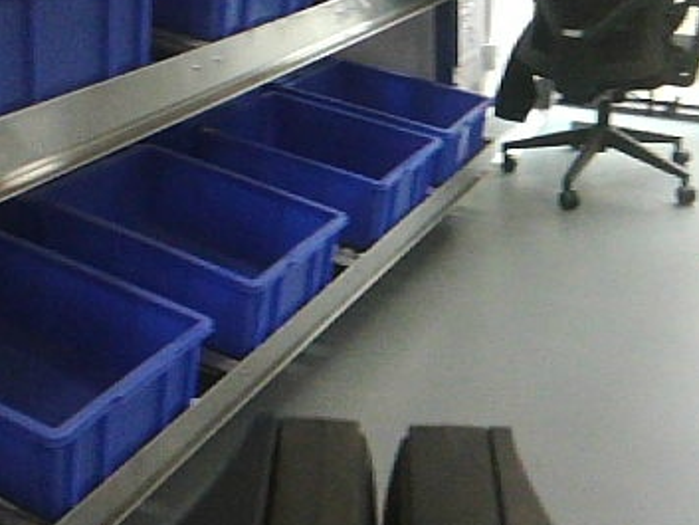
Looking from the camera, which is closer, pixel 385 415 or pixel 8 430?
pixel 8 430

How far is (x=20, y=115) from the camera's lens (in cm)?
114.8

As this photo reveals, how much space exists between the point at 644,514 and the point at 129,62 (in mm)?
1085

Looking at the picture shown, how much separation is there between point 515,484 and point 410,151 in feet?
7.460

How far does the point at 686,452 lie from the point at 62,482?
1.105 metres

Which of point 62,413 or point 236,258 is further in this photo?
point 236,258

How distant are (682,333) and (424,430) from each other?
7.242ft

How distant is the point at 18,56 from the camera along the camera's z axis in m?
1.155

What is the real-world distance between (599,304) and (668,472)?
0.658 metres

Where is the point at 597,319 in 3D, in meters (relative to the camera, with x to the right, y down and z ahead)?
(0.569, 0.133, 2.258)

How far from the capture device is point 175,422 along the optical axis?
150.1 centimetres

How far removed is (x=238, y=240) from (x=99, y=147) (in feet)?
2.349

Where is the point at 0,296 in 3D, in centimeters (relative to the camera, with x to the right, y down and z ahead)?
(-59.4, 5.8, 167.8)

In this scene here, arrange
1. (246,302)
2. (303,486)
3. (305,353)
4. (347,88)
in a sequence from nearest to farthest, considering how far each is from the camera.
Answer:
(303,486), (246,302), (305,353), (347,88)

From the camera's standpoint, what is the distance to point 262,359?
1.736 meters

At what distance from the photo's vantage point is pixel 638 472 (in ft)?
5.657

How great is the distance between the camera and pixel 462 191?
2631 mm

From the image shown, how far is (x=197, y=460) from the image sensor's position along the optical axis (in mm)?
1740

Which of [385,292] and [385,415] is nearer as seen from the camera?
[385,415]

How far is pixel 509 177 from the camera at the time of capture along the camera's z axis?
10.358ft

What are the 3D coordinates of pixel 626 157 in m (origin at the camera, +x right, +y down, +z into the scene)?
(0.932, -0.354, 3.308)

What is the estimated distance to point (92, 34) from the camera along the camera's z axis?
49.73 inches

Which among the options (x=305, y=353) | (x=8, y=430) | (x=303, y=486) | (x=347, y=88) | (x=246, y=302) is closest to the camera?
(x=303, y=486)
